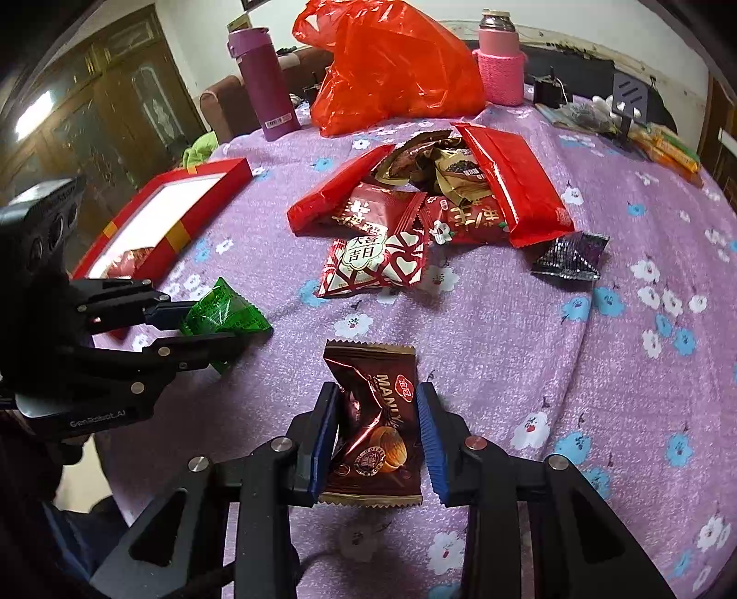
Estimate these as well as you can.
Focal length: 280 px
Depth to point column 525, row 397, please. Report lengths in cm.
11.4 centimetres
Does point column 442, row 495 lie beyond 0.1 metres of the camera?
no
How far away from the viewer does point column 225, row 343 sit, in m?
0.145 metres
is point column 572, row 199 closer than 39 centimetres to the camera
yes
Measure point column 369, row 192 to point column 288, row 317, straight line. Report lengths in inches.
4.0 inches
